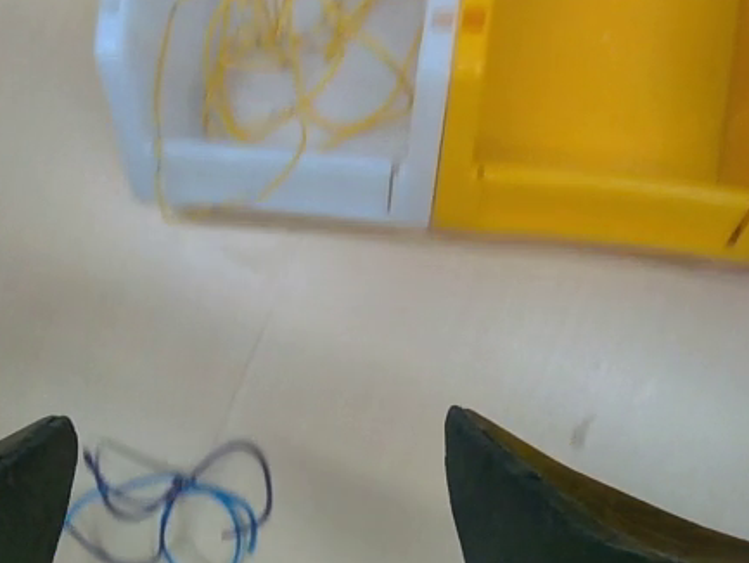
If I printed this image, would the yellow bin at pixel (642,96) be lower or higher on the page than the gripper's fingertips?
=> The yellow bin at pixel (642,96) is higher in the image.
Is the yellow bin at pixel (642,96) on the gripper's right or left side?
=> Easy: right.
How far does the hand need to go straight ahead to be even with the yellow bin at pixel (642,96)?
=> 17.2 centimetres ahead.
